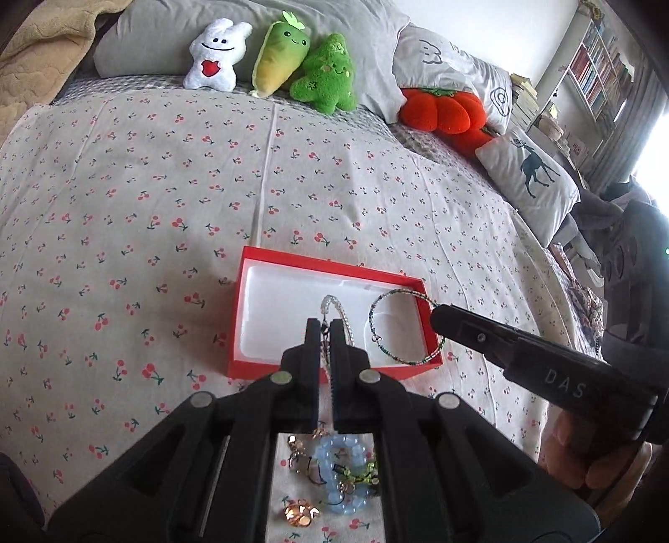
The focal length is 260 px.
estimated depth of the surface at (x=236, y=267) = 23.3 centimetres
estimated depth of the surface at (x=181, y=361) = 16.6 centimetres
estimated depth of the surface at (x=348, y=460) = 17.0 centimetres
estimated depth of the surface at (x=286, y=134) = 34.9 centimetres
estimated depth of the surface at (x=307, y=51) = 42.3 centimetres
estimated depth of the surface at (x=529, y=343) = 7.4 centimetres
